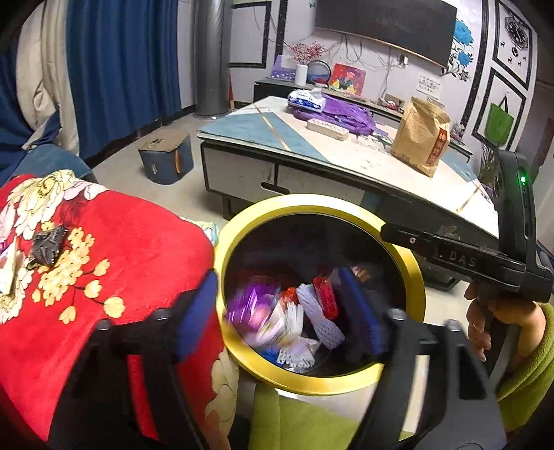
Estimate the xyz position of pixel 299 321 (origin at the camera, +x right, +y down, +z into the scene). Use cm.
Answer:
(4.2, 18.9, 36.9)

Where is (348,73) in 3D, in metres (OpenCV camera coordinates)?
(0.637, -1.318, 1.503)

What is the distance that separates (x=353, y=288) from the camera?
99 mm

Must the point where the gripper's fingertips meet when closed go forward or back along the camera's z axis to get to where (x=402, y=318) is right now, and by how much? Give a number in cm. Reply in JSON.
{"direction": "back", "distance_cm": 6.0}

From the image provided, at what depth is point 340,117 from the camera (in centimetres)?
81.8

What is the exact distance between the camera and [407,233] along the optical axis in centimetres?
16.3

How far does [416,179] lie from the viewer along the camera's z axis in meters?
0.586

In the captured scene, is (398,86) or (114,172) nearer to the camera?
(114,172)

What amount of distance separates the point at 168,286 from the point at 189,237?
0.051 metres

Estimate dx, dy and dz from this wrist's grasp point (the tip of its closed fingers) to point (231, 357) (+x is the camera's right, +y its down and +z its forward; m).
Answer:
(-0.040, 0.086, 0.027)

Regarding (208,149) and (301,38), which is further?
(301,38)

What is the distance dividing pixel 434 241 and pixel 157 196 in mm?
1222

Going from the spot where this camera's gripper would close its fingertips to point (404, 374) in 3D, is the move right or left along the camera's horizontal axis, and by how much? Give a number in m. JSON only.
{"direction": "right", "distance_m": 0.040}

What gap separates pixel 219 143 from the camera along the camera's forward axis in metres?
0.672

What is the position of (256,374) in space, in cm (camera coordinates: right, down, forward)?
(-1.7, 12.8, 14.4)

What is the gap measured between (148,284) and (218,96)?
224.4 cm

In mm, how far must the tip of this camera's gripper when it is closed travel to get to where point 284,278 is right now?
287

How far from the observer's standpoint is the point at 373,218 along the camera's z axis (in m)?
0.299

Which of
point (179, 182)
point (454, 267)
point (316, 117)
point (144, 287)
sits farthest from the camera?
point (179, 182)

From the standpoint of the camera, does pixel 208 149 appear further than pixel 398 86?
No

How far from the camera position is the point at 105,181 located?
3.670 feet

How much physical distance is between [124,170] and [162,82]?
929mm

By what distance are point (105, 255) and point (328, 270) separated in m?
0.359

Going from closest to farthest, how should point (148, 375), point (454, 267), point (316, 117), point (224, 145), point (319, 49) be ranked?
point (148, 375), point (454, 267), point (224, 145), point (316, 117), point (319, 49)

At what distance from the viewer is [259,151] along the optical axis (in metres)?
0.634

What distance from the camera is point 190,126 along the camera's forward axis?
1780 mm

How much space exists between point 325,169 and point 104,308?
59.3 cm
